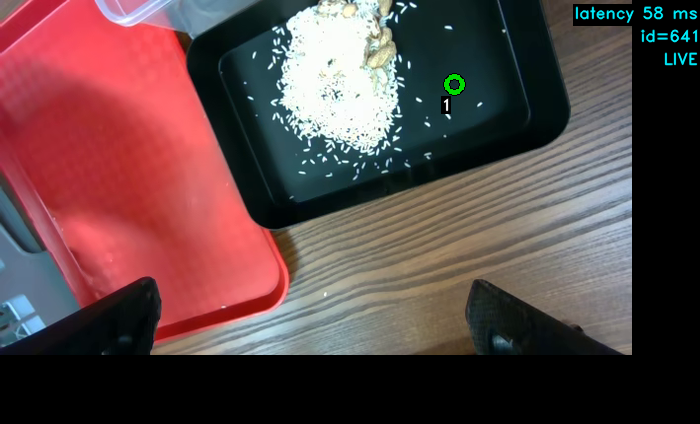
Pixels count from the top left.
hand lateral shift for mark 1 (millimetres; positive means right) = 120
